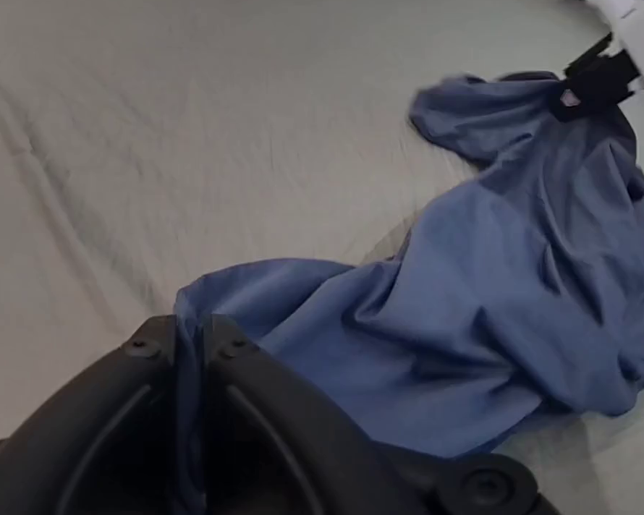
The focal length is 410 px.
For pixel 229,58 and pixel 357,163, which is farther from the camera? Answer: pixel 229,58
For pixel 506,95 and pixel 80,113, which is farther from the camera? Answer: pixel 506,95
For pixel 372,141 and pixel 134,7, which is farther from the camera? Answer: pixel 134,7
